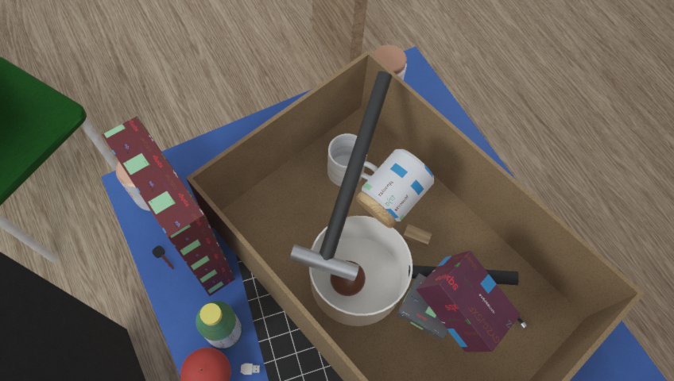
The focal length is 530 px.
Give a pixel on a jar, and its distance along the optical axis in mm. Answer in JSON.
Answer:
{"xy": [395, 187], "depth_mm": 833}

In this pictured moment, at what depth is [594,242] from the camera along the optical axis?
2.033 m

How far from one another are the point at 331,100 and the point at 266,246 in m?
0.297

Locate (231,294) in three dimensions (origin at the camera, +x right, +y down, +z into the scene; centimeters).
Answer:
(-18.6, 18.3, 93.8)

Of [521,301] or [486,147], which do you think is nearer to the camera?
[521,301]

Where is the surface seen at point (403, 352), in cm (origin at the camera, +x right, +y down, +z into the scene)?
(11.3, 27.5, 90.4)

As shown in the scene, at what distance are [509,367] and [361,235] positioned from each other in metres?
0.339

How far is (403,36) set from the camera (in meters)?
2.433

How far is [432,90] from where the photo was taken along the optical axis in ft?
3.757

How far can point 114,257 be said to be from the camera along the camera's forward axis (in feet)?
6.342

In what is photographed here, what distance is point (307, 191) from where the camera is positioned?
1026 millimetres

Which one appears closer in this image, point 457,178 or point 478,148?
point 478,148

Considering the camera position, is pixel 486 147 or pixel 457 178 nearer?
pixel 457 178

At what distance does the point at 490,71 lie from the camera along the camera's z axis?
2366 millimetres

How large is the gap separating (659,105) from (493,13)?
83.5 cm

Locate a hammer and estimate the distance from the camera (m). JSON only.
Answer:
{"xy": [346, 192], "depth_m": 0.857}

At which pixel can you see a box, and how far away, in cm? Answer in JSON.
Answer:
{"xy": [170, 203], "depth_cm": 68.6}

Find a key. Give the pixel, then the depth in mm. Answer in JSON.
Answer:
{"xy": [160, 254], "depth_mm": 960}

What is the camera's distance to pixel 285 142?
3.237ft

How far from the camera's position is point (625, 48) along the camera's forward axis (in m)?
2.456

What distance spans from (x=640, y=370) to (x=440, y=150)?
1.664ft
